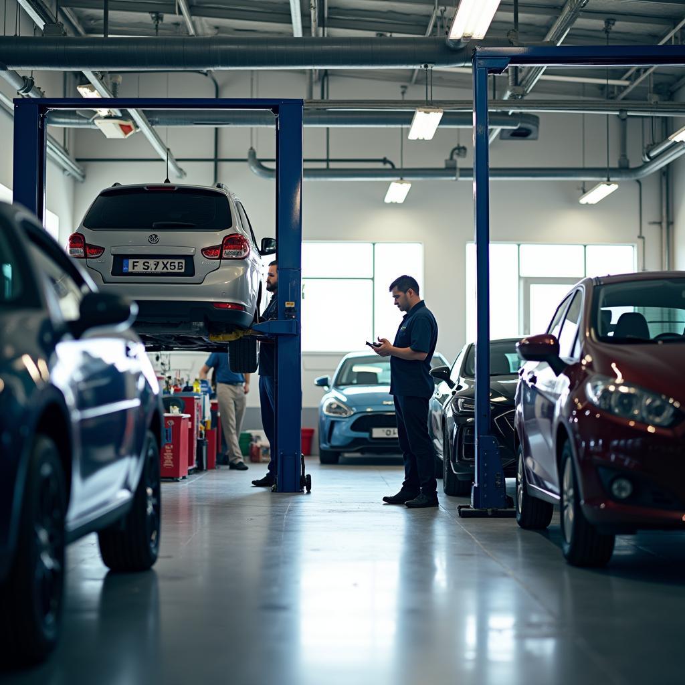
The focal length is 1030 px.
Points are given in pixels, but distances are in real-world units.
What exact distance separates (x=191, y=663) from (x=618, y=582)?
2504 mm

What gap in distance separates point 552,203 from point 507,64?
13.1 m

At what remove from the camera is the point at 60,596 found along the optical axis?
3574 millimetres

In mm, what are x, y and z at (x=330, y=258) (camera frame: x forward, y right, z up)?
(21000, -252, 1711)

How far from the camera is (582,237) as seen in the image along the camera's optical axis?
69.8 ft

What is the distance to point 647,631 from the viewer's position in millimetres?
4000

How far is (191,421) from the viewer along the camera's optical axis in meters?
13.2

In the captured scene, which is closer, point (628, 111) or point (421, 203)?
point (628, 111)

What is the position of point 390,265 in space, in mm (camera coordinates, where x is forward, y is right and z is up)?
(21109, 980, 1569)

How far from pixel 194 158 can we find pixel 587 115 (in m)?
8.19

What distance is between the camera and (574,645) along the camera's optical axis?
375cm

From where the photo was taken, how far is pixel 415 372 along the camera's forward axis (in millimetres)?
8648

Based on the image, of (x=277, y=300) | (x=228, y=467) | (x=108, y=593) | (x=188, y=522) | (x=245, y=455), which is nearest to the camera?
(x=108, y=593)

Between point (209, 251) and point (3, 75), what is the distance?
6.72 m

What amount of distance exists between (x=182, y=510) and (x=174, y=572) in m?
3.29

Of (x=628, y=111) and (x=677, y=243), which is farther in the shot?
(x=677, y=243)

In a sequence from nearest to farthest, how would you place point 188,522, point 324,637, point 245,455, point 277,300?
1. point 324,637
2. point 188,522
3. point 277,300
4. point 245,455

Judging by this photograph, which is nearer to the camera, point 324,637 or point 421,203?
point 324,637

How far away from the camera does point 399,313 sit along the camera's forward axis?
69.4 feet

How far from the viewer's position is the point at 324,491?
34.1ft

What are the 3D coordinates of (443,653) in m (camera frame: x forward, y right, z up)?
(3.64, 0.36, -1.10)

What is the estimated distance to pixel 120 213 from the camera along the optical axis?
8477mm

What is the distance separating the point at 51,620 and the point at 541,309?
18.4m
